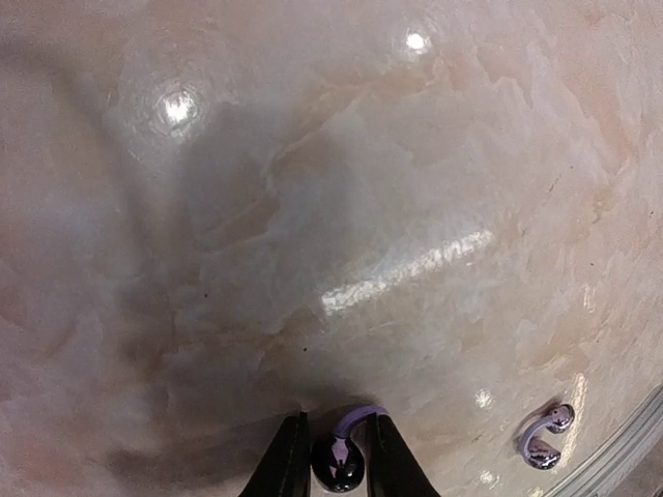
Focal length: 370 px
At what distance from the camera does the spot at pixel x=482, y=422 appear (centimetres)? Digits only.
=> 12.0
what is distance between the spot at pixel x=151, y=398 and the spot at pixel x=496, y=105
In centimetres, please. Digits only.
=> 12.1
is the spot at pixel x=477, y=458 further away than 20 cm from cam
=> Nope.
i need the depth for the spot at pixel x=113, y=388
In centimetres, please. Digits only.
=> 7.7
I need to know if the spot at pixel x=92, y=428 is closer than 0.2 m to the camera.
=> Yep.
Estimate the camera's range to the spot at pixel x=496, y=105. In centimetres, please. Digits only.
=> 9.0
